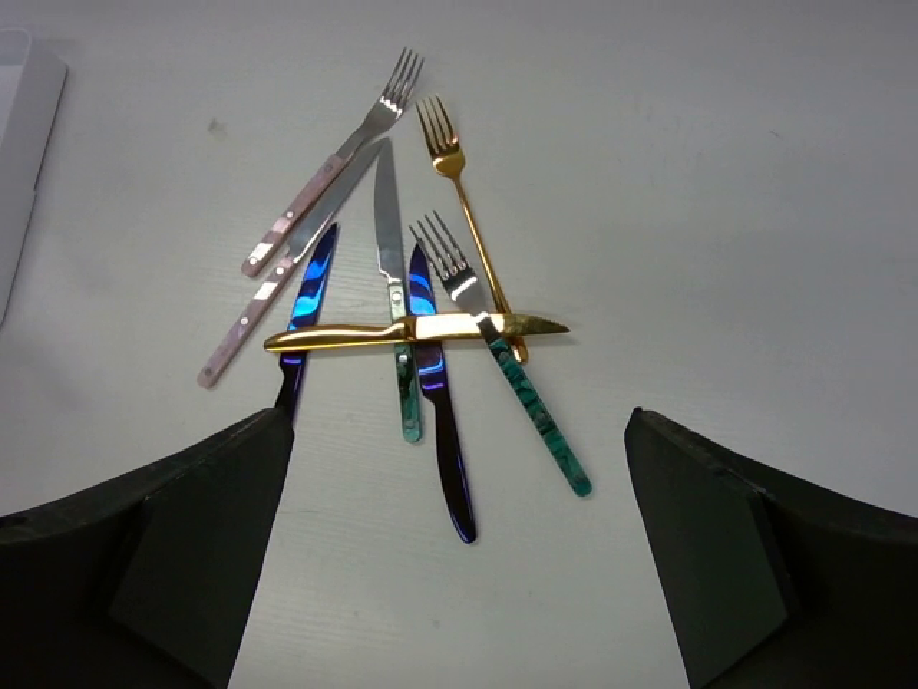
Q: If the left side of the image is trimmed away right up to the gripper, is the teal handle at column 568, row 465 removed?
A: no
Q: In the camera image, which way should you not move to go from the teal handle toward the dark blue knife at column 428, row 352, right or left?
A: right
